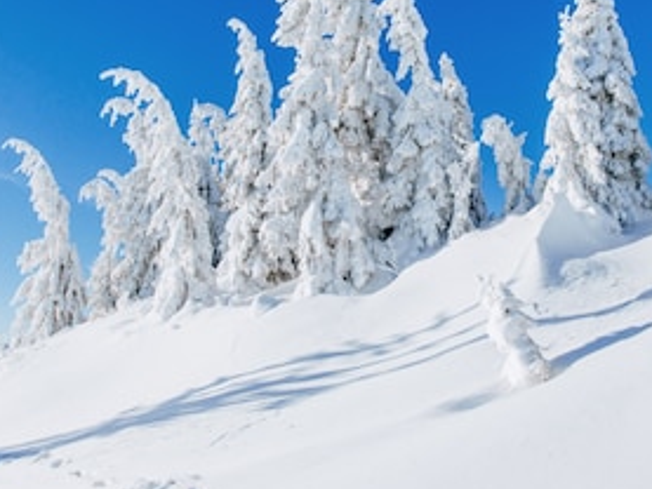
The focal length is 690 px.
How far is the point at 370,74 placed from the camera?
25.5 metres

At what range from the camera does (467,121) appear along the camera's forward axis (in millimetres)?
30708

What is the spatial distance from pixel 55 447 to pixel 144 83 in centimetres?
1478

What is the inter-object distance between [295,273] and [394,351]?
873 cm

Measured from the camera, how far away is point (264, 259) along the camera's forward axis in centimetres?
2396

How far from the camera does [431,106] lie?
25.0m

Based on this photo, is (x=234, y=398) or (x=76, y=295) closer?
(x=234, y=398)

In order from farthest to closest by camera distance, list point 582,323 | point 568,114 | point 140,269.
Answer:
1. point 140,269
2. point 568,114
3. point 582,323

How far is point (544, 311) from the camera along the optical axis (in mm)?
15386

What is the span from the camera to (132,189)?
31.9m

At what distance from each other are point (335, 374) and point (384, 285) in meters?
7.66

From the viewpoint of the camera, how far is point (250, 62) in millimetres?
26634

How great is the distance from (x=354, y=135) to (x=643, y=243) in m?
10.8

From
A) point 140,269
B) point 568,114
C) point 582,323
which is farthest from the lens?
point 140,269

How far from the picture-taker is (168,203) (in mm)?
24872

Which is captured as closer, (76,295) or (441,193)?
(441,193)

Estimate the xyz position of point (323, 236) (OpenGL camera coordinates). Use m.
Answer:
(-0.15, 0.27, -22.19)

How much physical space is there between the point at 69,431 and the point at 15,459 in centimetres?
225

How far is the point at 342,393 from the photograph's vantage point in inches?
535

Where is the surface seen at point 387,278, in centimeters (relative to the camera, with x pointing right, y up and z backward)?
(191, -110, -2314)

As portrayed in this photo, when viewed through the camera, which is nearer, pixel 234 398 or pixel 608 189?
pixel 234 398

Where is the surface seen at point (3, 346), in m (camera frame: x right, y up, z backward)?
(-16.95, -5.41, -34.39)

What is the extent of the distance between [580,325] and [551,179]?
1043cm
